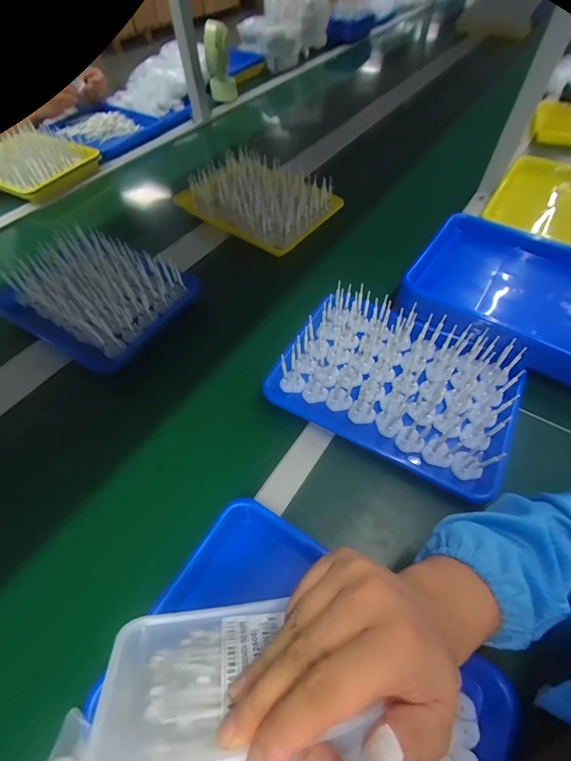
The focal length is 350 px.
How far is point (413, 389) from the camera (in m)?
0.473
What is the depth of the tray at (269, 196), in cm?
78.8
